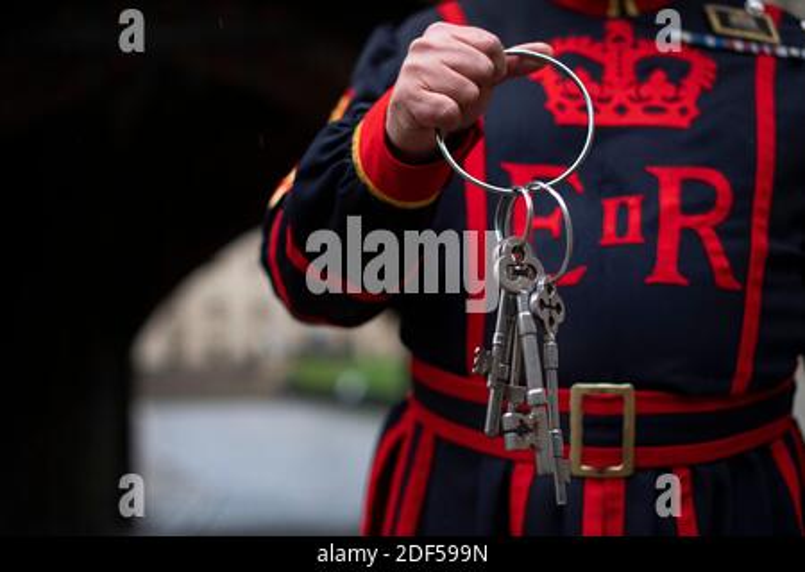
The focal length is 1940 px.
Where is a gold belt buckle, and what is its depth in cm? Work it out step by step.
Pixel: (580, 429)
Opposite edges: (601, 383), (603, 478)
Apparent span = sqrt((603 - 601)^2 + (478 - 383)^2) = 95 px
Real span ≈ 8.5 cm
Distance from the camera = focal length * real span / apparent span = 1940 * 8.5 / 95 = 173.6 cm
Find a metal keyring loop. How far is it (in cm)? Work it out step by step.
Pixel: (564, 174)
Opposite edges: (469, 181), (585, 88)
Apparent span = sqrt((585 - 469)^2 + (181 - 88)^2) = 149 px
Real span ≈ 11.5 cm
Distance from the camera = focal length * real span / apparent span = 1940 * 11.5 / 149 = 149.7 cm
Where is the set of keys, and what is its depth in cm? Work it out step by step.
Pixel: (526, 317)
Opposite edges: (530, 52), (559, 503)
Apparent span = sqrt((559 - 530)^2 + (503 - 52)^2) = 452 px
Real span ≈ 35.0 cm
Distance from the camera = focal length * real span / apparent span = 1940 * 35.0 / 452 = 150.2 cm
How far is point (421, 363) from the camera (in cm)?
184.9
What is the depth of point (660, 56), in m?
1.812
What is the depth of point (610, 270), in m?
1.736
